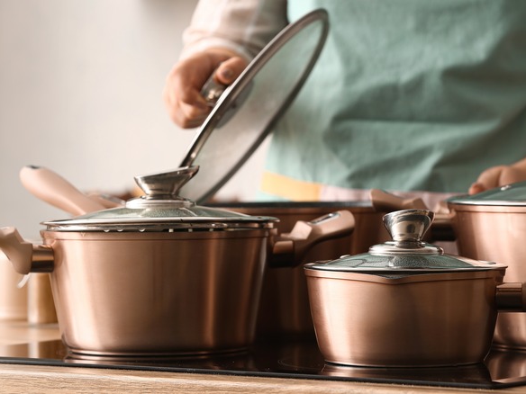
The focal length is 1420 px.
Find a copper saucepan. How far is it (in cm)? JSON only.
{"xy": [276, 279], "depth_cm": 138.0}
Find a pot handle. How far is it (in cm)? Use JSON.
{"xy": [310, 237], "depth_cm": 130.8}
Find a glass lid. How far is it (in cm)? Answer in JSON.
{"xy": [162, 210], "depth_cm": 122.3}
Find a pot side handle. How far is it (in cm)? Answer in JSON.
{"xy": [57, 191], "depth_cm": 141.6}
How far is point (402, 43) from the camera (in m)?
2.022
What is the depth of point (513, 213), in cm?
125.8
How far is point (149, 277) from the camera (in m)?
1.191
